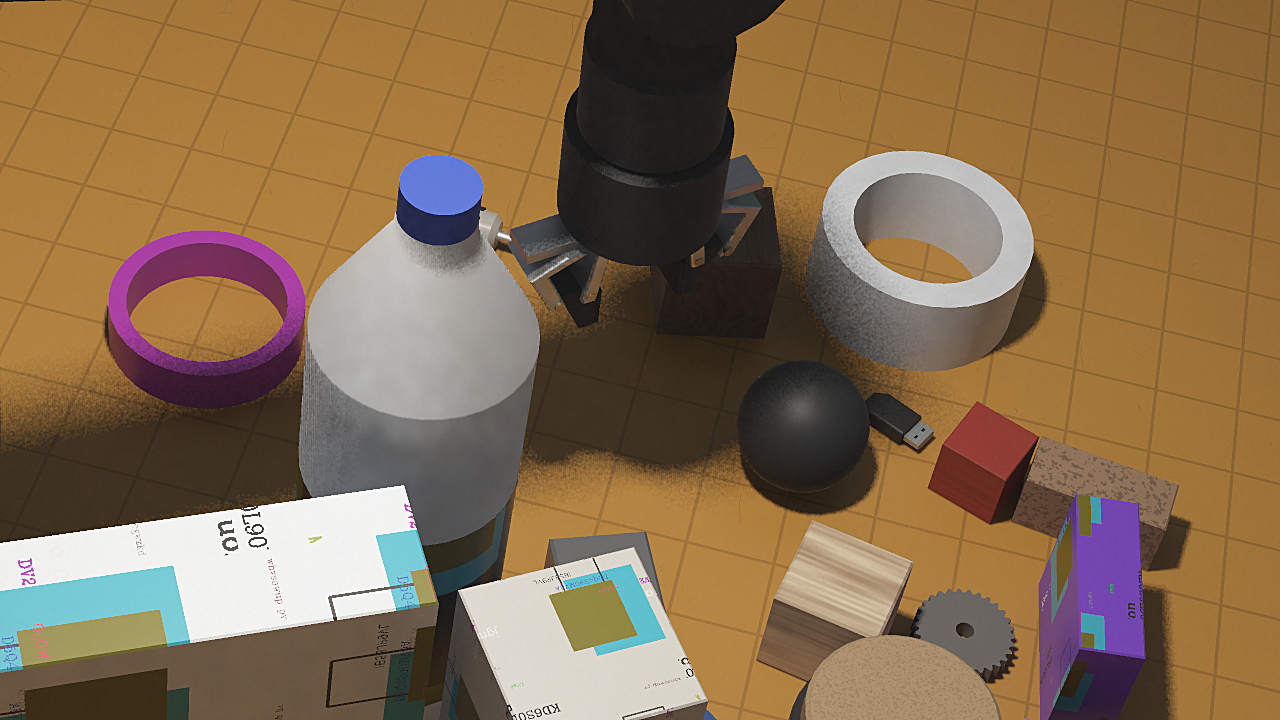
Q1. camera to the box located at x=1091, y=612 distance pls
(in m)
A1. approx. 1.21 metres

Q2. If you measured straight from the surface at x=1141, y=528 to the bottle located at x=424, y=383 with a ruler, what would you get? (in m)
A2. approx. 0.43 metres

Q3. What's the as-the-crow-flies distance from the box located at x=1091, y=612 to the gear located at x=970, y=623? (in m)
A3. approx. 0.08 metres

